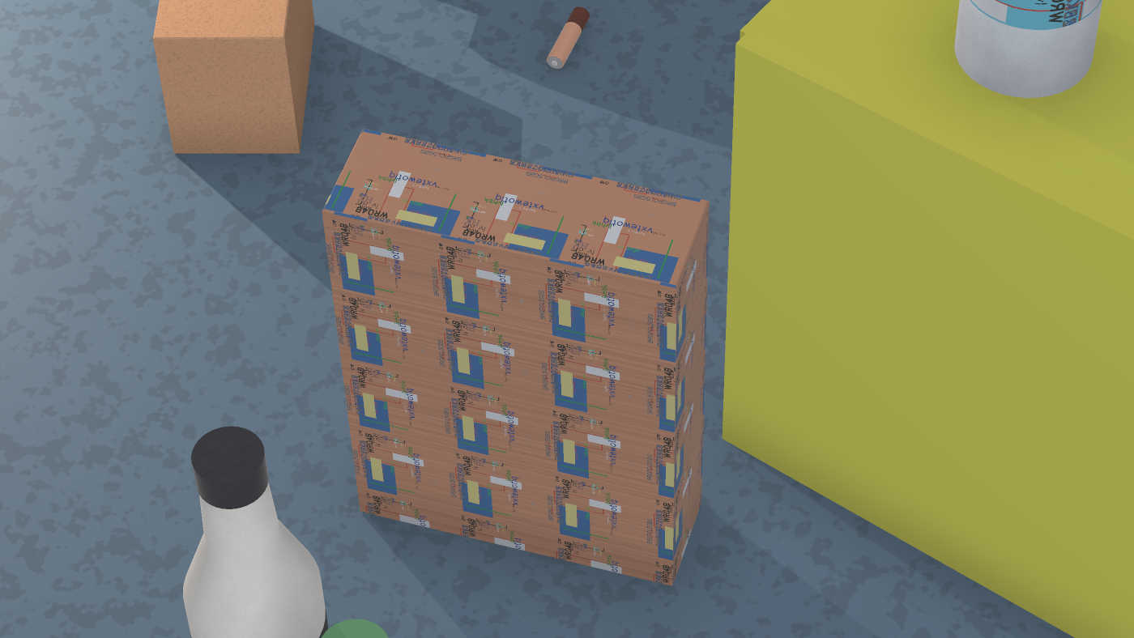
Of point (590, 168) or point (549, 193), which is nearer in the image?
point (549, 193)

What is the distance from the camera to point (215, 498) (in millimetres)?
1142

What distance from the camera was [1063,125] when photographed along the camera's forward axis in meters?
1.19

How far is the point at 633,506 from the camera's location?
1.34 metres

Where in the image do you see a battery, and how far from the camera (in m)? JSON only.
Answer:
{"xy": [568, 37], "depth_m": 1.619}

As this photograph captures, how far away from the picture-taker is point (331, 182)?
61.48 inches

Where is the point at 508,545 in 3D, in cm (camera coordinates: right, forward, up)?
(-2.9, 139.3, -11.3)

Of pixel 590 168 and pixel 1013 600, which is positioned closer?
pixel 1013 600

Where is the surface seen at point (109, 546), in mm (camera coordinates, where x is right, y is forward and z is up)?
(-229, 1401, -114)

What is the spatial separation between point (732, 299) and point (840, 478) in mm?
112

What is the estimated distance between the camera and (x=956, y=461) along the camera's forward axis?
1.32 metres

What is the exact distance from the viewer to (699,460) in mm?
1373

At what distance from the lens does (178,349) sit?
1484 millimetres

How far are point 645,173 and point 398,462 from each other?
27.6cm

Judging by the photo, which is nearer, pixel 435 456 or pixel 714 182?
pixel 435 456

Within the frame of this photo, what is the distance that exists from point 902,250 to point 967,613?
8.49 inches

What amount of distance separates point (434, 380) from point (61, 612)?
0.23 meters

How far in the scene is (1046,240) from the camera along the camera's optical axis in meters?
1.18
